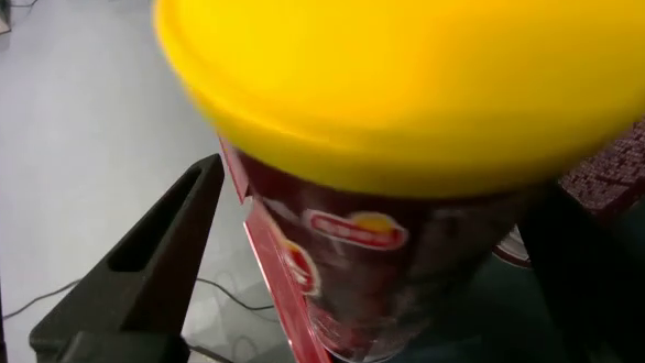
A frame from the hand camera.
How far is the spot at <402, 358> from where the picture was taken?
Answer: About 0.7 ft from the camera.
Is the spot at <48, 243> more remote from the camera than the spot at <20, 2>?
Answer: No
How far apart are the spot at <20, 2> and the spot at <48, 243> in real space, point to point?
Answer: Around 5.2 ft.
